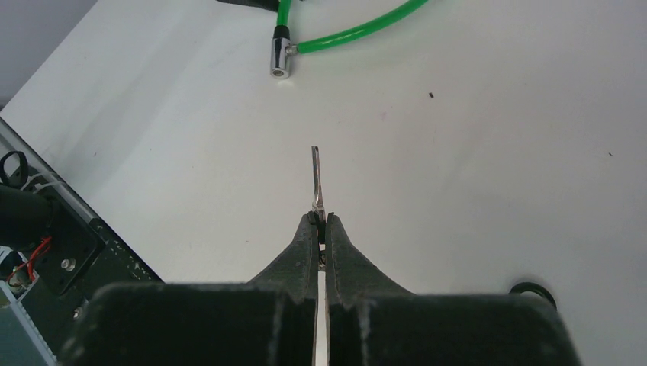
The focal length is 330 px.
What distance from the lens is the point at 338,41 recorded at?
0.34 metres

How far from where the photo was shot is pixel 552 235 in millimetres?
248

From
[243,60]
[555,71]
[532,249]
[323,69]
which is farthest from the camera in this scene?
[243,60]

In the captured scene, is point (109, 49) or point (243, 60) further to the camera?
point (109, 49)

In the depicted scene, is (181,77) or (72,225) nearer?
(72,225)

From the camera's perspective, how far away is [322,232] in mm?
121

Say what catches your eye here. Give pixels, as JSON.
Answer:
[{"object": "small silver key", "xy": [317, 179]}]

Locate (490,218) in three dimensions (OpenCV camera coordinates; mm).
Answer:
(133, 28, 264)

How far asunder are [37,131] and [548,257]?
2.062ft

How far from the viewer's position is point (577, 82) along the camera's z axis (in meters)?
0.28

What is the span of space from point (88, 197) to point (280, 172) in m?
0.25

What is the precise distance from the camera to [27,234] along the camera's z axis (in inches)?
13.96

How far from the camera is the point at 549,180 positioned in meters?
0.26

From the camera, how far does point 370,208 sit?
294 mm

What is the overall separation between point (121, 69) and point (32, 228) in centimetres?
23.5

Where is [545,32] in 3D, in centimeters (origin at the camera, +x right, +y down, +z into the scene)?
(20.4, -14.1, 30.4)

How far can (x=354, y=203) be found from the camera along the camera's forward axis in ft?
0.98

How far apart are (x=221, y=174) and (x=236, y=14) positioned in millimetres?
225
